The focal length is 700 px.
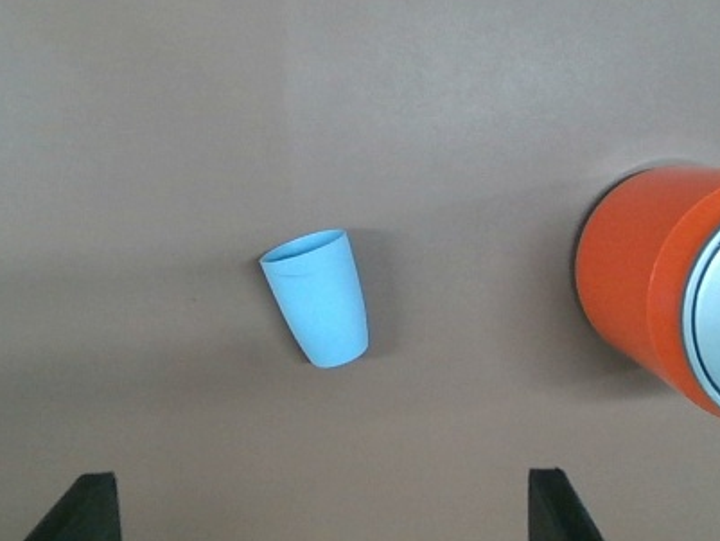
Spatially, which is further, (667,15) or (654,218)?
(667,15)

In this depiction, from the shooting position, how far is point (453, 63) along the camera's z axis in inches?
23.70

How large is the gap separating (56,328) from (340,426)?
279 millimetres

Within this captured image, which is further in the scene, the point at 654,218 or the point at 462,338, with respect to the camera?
the point at 462,338

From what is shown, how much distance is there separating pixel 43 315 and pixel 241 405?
0.20m

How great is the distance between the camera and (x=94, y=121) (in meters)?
0.61

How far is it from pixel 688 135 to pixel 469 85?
0.20 metres

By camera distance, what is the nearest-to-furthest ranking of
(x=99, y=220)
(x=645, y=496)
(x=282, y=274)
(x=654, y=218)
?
(x=654, y=218) < (x=282, y=274) < (x=99, y=220) < (x=645, y=496)

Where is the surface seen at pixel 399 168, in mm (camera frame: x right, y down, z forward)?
(36, -92, 620)

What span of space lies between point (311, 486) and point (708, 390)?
37.7cm

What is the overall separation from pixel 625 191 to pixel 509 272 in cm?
12.5

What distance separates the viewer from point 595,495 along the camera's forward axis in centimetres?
67.8

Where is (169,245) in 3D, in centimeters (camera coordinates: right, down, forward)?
(-17.3, -2.4, 63.4)

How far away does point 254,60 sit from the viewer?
60.2cm

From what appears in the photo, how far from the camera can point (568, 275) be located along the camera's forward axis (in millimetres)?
638

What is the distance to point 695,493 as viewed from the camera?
0.68 metres

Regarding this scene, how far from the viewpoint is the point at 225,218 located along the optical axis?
2.064 feet

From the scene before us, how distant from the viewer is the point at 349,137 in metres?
0.61

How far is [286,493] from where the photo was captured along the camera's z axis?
0.68 meters

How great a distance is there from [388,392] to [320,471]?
102 millimetres

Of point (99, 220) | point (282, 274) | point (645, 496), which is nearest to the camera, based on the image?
point (282, 274)

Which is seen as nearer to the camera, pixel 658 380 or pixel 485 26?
pixel 485 26

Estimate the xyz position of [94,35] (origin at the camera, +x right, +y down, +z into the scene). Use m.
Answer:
(-0.233, -0.206, 0.598)
